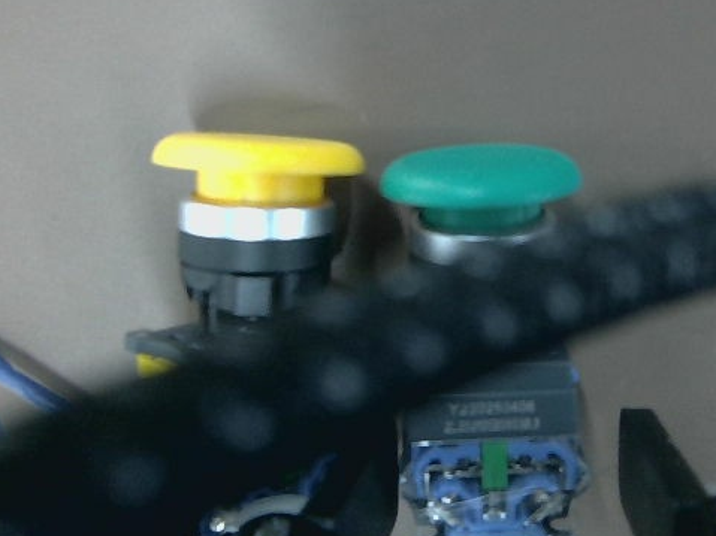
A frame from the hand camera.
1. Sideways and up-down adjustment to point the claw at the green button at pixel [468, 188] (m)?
Just 0.008 m to the left and 0.063 m up.
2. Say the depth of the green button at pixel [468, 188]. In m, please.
Estimated at 0.129 m.
